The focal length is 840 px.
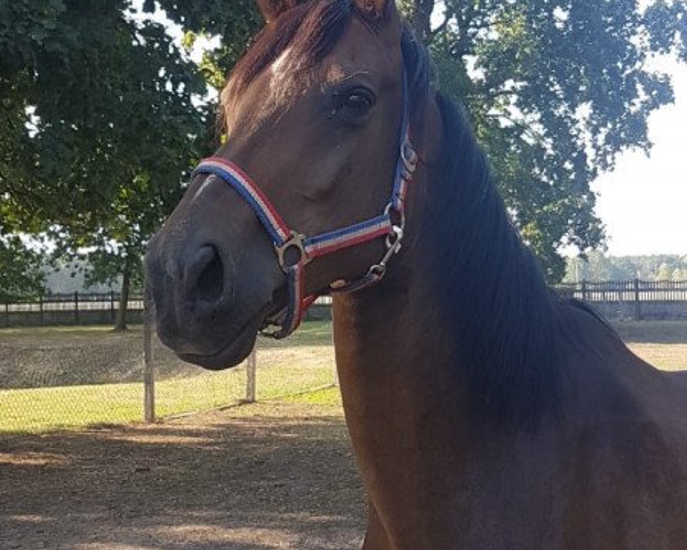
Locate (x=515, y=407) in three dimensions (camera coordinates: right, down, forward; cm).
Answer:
(38, 29, 183)

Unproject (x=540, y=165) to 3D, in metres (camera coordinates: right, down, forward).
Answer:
(5.31, -2.96, 22.79)

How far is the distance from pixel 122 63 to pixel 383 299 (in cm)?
645

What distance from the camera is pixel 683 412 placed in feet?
6.80

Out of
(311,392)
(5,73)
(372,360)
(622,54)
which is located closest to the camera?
(372,360)

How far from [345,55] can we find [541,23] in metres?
20.5

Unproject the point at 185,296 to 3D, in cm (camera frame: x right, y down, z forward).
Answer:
(-27, 4, 143)

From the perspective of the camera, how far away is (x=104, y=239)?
12478 mm

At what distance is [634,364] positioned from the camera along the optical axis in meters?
2.14

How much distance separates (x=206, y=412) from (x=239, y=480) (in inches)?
192

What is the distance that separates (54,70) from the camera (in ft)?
22.9

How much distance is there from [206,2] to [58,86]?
1.43 m

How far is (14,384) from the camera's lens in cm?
1684

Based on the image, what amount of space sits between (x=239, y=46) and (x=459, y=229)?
22.3 feet

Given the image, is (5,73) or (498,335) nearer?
(498,335)

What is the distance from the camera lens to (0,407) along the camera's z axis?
13194mm

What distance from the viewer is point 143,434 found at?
10.7 meters

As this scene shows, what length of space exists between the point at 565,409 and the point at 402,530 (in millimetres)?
449

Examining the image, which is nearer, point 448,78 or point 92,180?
point 92,180

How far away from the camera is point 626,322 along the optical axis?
3707 cm

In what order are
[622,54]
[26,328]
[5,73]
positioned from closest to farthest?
[5,73]
[622,54]
[26,328]

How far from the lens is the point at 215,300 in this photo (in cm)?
145
